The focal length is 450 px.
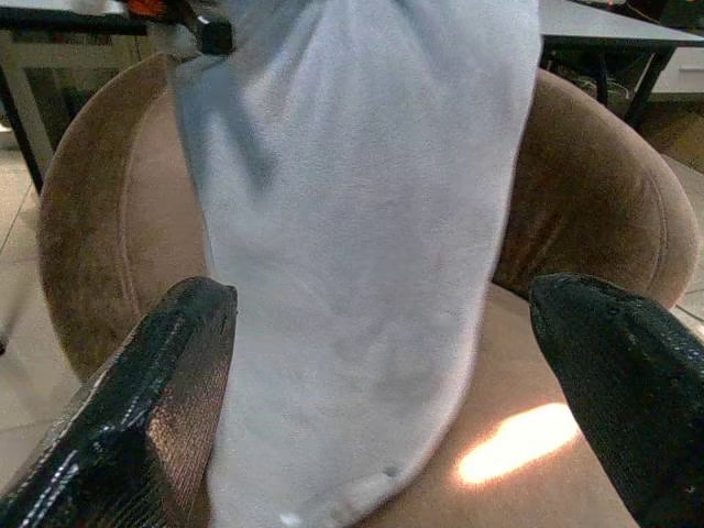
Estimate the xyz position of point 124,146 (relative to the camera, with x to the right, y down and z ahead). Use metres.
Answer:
(-0.239, -0.124, 0.480)

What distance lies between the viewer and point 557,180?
672mm

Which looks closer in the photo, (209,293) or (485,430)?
(209,293)

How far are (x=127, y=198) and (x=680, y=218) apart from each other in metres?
0.699

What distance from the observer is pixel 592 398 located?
0.271ft

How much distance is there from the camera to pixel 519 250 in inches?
28.81

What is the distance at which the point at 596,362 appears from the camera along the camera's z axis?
80 mm

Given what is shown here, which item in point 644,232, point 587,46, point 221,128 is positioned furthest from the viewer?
point 587,46

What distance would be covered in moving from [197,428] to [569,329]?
0.236 ft

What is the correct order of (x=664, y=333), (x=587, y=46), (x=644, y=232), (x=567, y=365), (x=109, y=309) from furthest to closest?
(x=587, y=46) → (x=644, y=232) → (x=109, y=309) → (x=567, y=365) → (x=664, y=333)

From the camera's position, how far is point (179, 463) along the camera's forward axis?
0.227 ft

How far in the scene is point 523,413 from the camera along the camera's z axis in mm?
540

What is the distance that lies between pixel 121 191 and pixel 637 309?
1.573ft

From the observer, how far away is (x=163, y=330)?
7.2 centimetres

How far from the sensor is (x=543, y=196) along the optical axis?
68.5 cm

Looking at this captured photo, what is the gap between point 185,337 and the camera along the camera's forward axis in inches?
2.84

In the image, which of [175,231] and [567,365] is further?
[175,231]

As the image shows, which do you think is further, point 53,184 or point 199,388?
point 53,184

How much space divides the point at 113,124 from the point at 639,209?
2.214 ft

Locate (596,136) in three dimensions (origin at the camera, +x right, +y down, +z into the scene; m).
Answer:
(0.358, -0.182, 0.648)

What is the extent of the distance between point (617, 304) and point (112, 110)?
21.93 inches

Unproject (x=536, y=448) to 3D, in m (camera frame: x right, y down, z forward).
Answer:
(0.210, 0.208, 0.505)

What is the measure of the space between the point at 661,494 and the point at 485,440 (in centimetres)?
47.3
